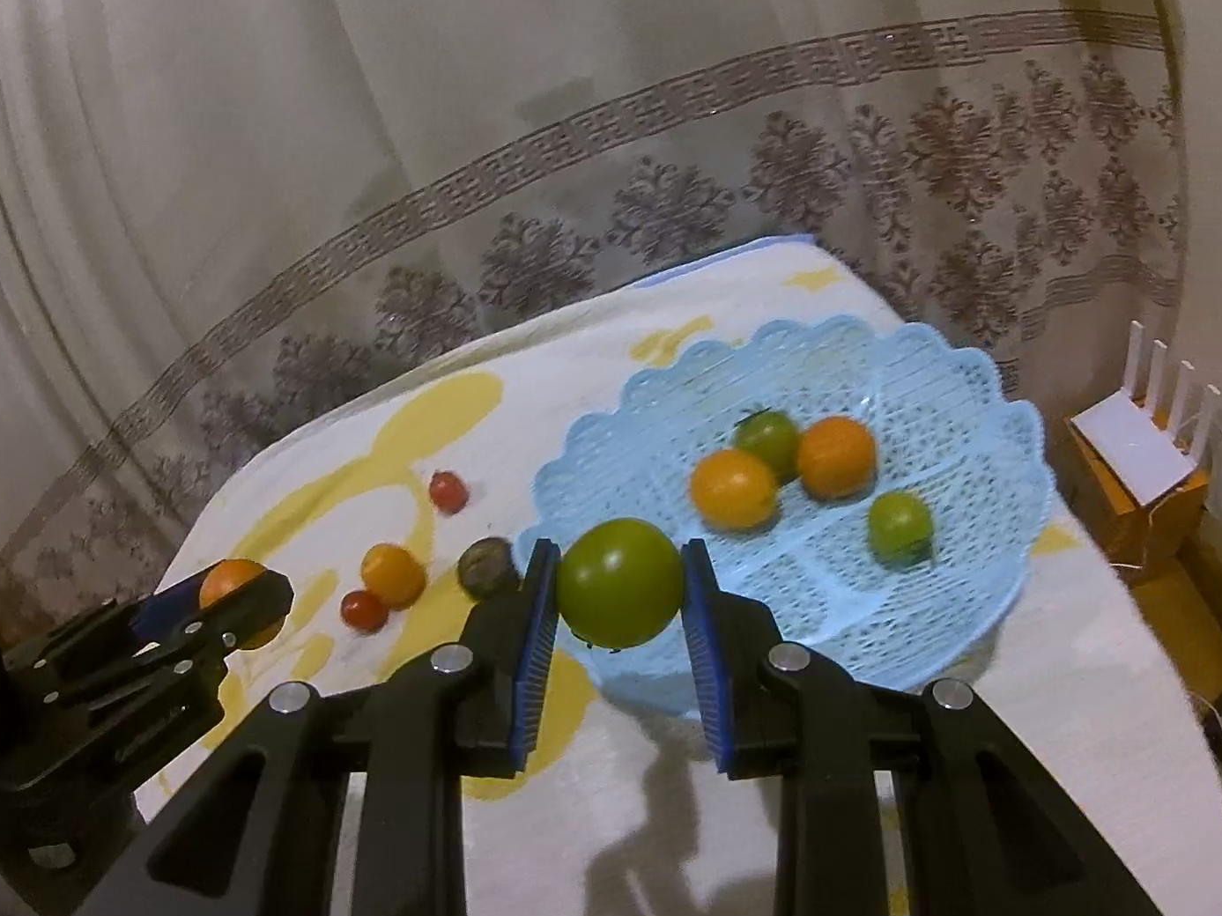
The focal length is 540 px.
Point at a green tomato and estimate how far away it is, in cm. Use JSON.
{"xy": [623, 573], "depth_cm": 10.9}
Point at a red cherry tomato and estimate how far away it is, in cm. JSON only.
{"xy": [447, 490], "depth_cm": 36.2}
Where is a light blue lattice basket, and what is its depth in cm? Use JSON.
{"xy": [951, 442], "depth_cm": 20.9}
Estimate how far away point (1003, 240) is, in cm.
45.3
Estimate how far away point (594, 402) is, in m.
0.390
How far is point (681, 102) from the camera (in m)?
0.480
